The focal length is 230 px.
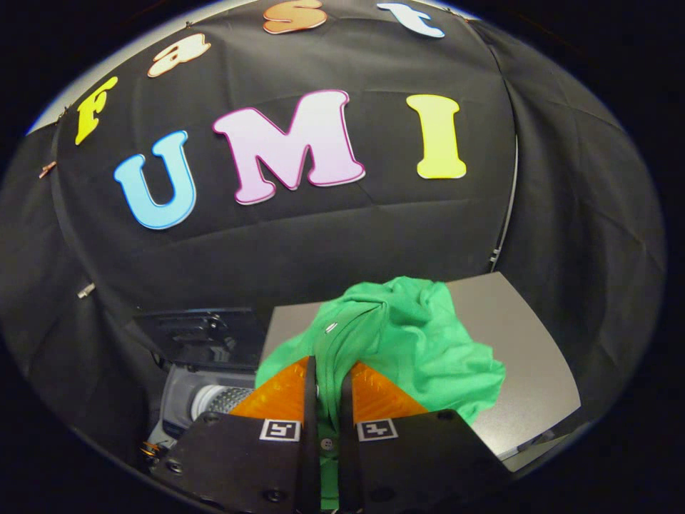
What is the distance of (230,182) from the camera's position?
0.553 meters

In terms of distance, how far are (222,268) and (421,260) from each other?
656mm

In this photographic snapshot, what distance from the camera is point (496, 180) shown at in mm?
596

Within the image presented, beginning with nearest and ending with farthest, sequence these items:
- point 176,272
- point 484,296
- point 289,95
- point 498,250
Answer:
point 484,296, point 289,95, point 176,272, point 498,250

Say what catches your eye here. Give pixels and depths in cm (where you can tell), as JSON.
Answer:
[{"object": "green garment", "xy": [412, 343]}, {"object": "open washing machine", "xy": [204, 385], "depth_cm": 51.5}, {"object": "grey worktop", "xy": [525, 357]}, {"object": "raised lid", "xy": [201, 335], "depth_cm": 39.3}]

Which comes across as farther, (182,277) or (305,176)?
(182,277)

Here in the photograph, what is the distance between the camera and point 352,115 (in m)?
0.486

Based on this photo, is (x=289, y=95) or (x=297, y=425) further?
(x=289, y=95)

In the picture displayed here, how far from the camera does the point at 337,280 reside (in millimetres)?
761

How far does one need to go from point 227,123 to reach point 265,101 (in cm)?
11.9

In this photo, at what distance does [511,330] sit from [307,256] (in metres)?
0.587

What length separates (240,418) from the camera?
5.8 cm

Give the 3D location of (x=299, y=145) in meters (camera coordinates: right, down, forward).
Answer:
(-0.105, -0.325, 0.522)

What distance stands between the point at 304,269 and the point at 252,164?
39.3cm

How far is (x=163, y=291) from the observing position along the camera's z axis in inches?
28.23

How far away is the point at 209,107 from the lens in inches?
16.51

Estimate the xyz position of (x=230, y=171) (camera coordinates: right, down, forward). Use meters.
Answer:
(-0.294, -0.266, 0.536)

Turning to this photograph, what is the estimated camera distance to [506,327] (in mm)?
225
